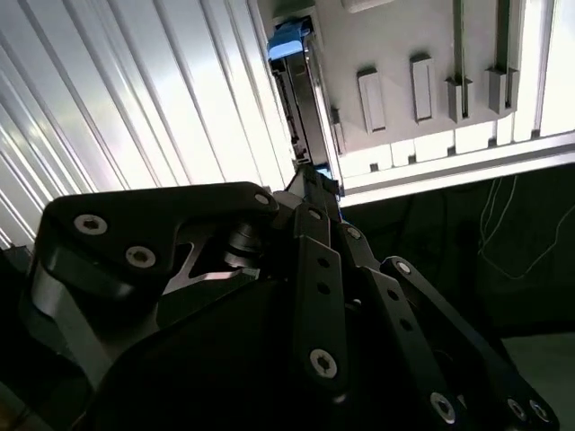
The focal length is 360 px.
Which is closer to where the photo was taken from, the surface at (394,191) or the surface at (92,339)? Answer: The surface at (92,339).
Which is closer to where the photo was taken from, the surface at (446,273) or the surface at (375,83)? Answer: The surface at (375,83).
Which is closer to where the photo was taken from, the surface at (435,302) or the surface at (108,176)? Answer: The surface at (435,302).
